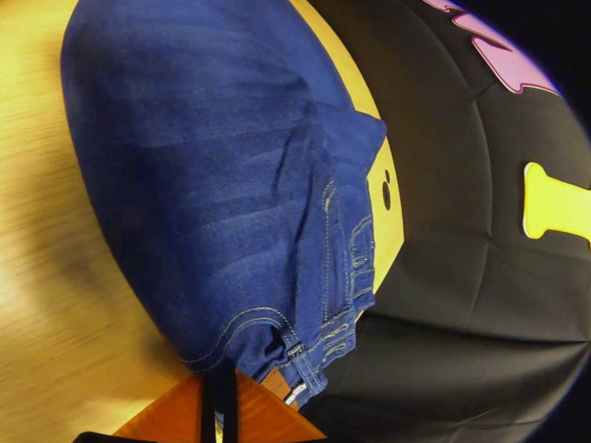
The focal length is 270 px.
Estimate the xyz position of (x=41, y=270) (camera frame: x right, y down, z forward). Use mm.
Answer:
(-83, 16, 56)

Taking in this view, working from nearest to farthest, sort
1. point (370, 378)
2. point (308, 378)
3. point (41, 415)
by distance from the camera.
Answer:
point (41, 415) → point (308, 378) → point (370, 378)

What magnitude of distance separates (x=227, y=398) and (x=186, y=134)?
5.07 inches

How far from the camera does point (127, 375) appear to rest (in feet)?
0.25

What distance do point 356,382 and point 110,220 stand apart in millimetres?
566

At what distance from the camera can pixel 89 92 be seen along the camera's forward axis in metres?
0.07

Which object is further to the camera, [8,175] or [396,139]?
[396,139]

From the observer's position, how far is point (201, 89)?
0.11 m

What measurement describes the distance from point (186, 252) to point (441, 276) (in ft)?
1.85

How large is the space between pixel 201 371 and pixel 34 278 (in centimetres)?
9.0

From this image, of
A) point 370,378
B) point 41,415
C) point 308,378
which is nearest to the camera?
point 41,415

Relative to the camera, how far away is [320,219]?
6.01 inches

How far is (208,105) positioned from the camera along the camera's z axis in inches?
4.29

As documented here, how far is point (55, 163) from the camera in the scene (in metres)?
0.06

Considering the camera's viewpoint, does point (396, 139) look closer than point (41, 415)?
No

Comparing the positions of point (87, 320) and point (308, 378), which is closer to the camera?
point (87, 320)

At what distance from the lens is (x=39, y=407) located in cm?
3.8

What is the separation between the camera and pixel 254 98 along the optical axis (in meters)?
0.13

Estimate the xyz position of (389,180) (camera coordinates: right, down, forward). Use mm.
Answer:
(176, -87, 464)

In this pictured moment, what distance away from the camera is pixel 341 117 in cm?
22.5

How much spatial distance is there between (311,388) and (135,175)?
0.18 meters

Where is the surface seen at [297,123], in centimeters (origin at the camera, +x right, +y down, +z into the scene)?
(0.5, -6.5, 14.7)
